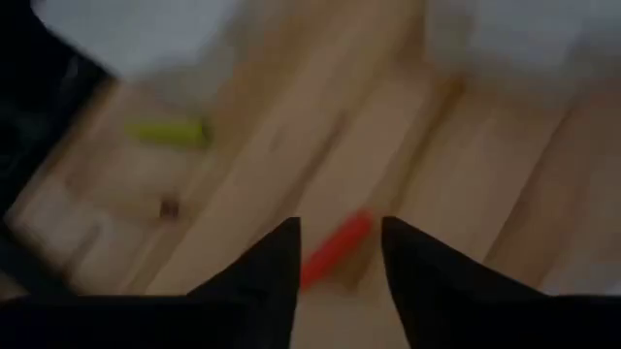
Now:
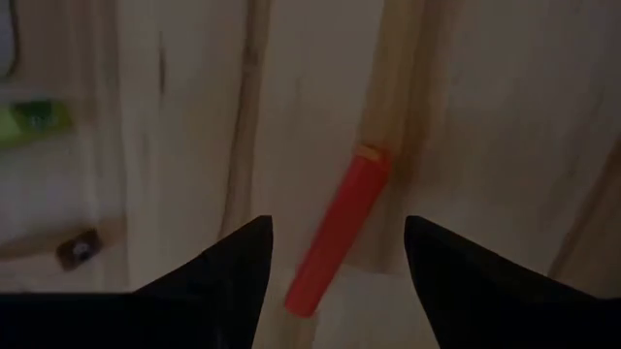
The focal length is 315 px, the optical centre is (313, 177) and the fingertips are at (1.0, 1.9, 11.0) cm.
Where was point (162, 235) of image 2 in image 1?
[221, 221]
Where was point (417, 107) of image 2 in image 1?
[401, 195]
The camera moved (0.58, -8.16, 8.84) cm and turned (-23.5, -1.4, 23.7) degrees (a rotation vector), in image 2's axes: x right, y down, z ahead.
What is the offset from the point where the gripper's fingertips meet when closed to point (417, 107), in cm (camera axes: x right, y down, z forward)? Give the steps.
Same point in image 1: (401, 195)
Lens distortion: small
With the camera's turn undone = (401, 195) rotated by (23.5, 1.4, -23.7) degrees = (389, 21)
Disparity in y = 21 − 107 = -86 px
Pixels from centre = 21 − 177 = -156 px
Depth = (focal length × move down − pixels from centre × move ahead) ÷ disparity = (315 × (-8.16) − (-156) × 8.84) ÷ (-86) = (-2570.4 − (-1379.04)) ÷ (-86) = -1191.36 ÷ (-86) = 13.9 cm
Right of the camera = (x − centre x) × depth ÷ focal length = (417 − 313) × 13.9 ÷ 315 = 4.6 cm
Down from the camera = (y − centre y) × depth ÷ focal length = (107 − 177) × 13.9 ÷ 315 = -3.1 cm
Offset = (right, down, depth) − fingertips = (4.6, -3.1, 13.9) − (1.0, 1.9, 11.0) = (3.6, -5.0, 2.9) cm
Is that point where the fingertips would close? no
